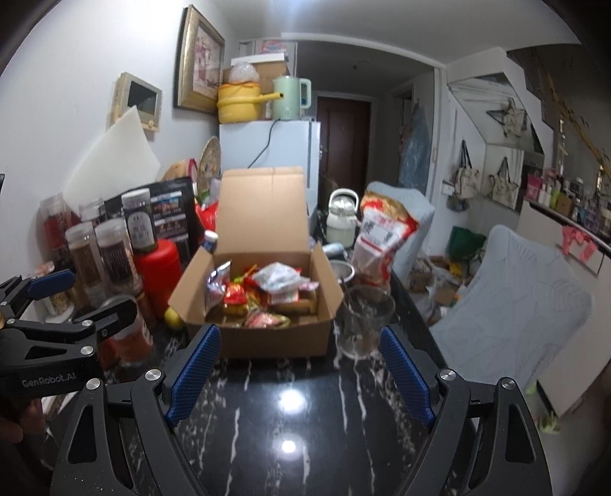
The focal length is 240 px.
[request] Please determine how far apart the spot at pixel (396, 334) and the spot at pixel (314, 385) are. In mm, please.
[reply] 280 millimeters
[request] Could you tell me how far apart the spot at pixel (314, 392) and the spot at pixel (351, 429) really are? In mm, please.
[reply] 84 millimeters
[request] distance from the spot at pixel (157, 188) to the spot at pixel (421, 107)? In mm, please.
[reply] 2442 millimeters
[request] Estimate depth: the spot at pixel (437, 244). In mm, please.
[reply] 2038 millimeters
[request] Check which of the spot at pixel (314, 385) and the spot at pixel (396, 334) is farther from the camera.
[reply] the spot at pixel (314, 385)
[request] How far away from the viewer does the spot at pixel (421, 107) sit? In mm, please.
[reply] 1757 millimeters
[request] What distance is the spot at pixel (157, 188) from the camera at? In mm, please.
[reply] 442 millimeters
